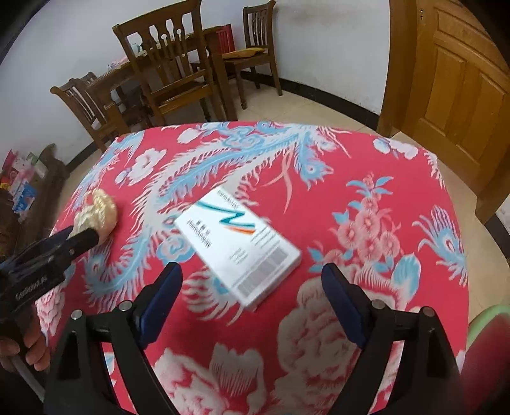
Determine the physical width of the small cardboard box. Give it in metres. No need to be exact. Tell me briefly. Something like 0.05m.
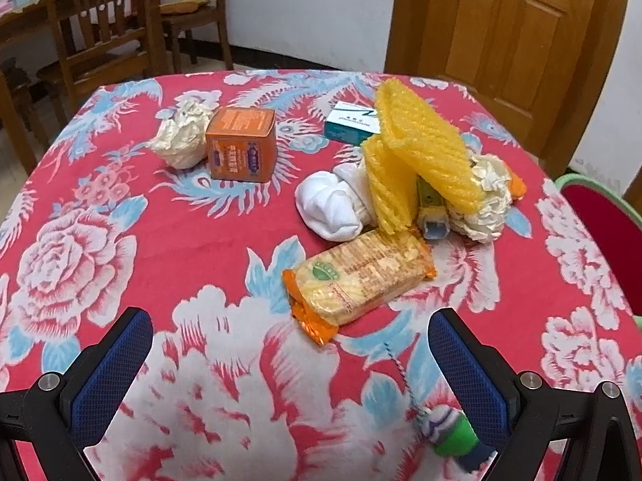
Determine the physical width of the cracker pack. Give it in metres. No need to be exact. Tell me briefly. Something like 0.04m.
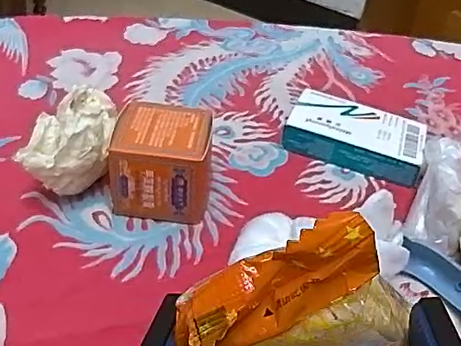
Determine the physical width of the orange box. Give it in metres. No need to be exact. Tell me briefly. Something like 0.05m.
